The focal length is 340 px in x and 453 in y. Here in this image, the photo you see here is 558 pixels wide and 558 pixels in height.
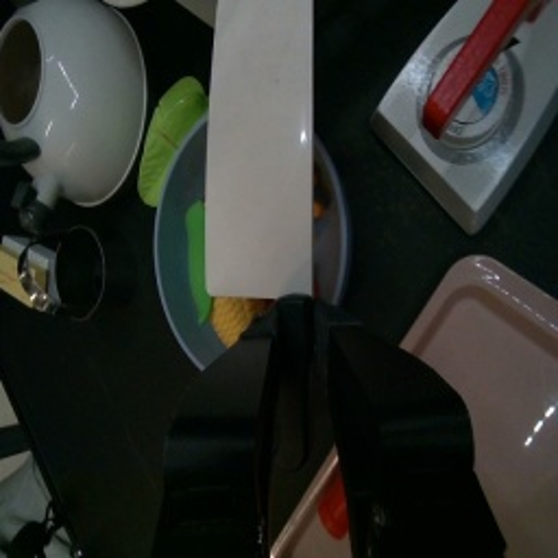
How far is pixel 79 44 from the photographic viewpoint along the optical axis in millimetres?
243

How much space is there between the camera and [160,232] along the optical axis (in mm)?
221

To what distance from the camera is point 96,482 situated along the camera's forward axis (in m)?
0.313

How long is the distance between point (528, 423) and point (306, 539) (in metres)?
0.145

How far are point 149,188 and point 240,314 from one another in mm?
113

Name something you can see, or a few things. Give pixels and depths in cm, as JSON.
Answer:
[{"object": "bowl", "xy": [168, 273], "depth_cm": 22.5}, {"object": "white teapot", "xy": [66, 88], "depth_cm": 24.0}]

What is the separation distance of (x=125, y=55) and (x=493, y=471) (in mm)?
329

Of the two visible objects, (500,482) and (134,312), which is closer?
(500,482)

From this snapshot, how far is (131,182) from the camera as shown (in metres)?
0.291

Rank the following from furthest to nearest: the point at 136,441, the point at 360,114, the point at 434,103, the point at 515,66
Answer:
1. the point at 136,441
2. the point at 360,114
3. the point at 515,66
4. the point at 434,103

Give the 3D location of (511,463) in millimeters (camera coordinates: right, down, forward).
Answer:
(129, 78, 190)

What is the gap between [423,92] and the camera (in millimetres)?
186

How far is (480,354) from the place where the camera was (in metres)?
0.196

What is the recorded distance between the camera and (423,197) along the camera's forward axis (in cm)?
21.0

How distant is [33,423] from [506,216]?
435mm

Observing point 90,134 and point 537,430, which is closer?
point 537,430

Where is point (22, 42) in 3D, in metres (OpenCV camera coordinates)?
(-0.194, -0.133, 0.256)

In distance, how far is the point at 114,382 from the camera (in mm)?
305
